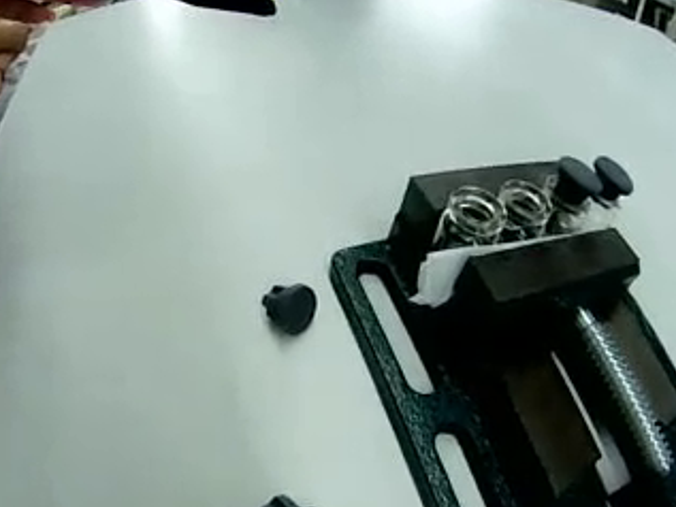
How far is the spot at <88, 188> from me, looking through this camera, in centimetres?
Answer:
Roughly 21.5 cm
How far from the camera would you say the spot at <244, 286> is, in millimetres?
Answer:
Roughly 178 mm
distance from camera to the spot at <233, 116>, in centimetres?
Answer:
Roughly 26.5 cm
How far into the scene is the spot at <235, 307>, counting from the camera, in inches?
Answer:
Roughly 6.7 in
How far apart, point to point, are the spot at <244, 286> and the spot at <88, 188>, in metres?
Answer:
Roughly 0.114 m
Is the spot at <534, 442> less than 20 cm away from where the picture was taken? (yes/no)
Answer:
Yes
